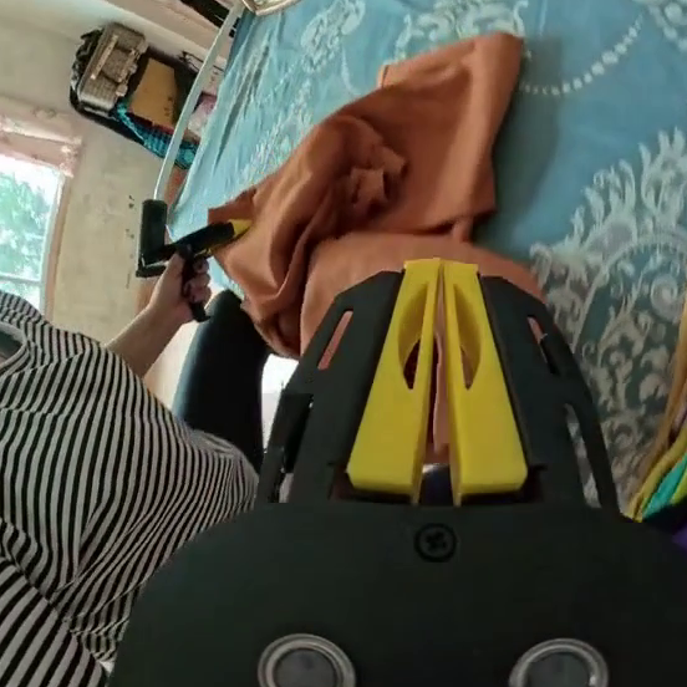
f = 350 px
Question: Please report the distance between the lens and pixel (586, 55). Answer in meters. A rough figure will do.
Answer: About 0.28 m.

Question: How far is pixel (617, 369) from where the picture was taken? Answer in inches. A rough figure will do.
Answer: About 12 in.

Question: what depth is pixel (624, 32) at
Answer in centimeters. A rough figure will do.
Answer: About 23 cm.

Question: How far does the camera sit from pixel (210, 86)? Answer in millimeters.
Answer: About 2303 mm.

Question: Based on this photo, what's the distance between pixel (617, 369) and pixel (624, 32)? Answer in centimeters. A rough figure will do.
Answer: About 46 cm.

